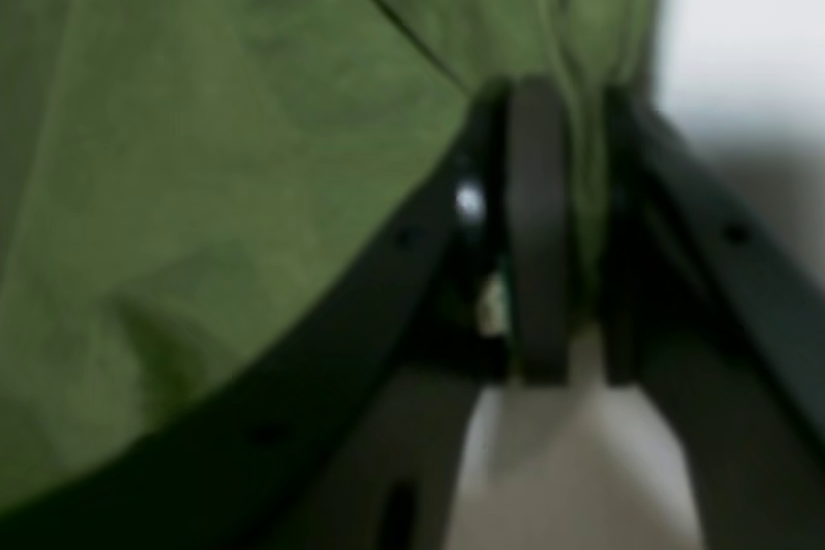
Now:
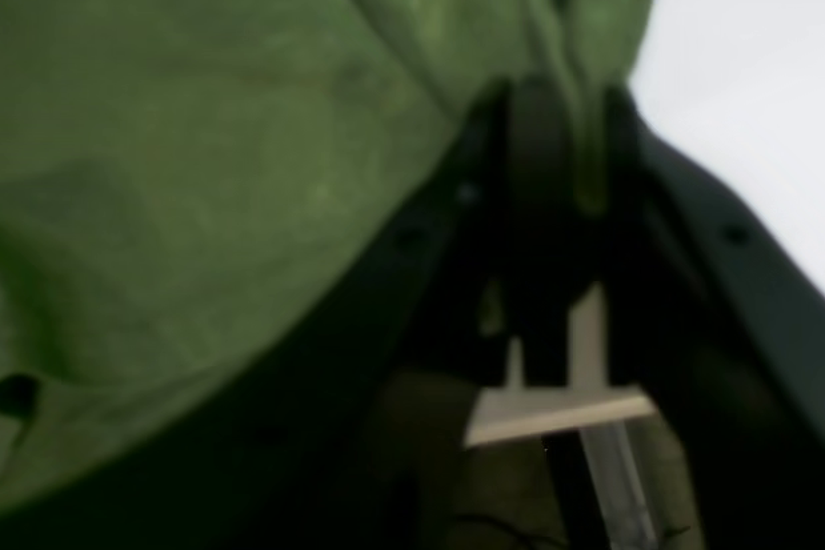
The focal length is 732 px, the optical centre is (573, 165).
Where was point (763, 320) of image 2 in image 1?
on the gripper
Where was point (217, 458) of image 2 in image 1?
on the gripper
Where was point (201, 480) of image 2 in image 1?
on the gripper
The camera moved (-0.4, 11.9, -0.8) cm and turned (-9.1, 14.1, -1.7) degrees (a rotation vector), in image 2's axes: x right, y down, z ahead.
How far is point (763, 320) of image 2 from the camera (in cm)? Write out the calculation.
In image 1: it moves with the camera, so can't triangulate
Estimated depth ~ 6.8 cm
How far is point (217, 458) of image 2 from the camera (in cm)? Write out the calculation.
In image 1: it moves with the camera, so can't triangulate
Estimated depth ~ 5.5 cm
